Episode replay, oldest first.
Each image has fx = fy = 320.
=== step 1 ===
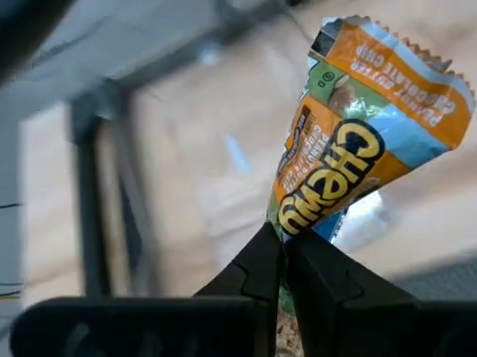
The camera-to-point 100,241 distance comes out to 35 centimeters.
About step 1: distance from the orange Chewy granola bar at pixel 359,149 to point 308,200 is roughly 2 centimeters
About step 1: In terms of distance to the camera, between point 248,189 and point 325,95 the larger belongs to point 248,189.
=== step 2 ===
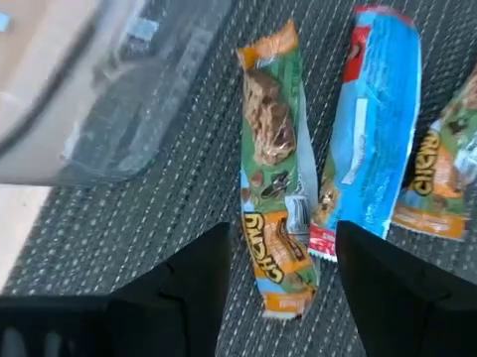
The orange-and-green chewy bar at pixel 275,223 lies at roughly 14 centimeters from the camera.
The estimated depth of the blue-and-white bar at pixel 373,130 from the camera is 15 centimeters.
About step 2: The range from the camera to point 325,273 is 16 centimeters.
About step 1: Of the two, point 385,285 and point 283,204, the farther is point 283,204.
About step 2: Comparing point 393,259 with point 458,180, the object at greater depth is point 458,180.
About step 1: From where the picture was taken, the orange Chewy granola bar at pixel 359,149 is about 7 centimeters away.
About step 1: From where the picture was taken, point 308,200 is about 8 centimeters away.
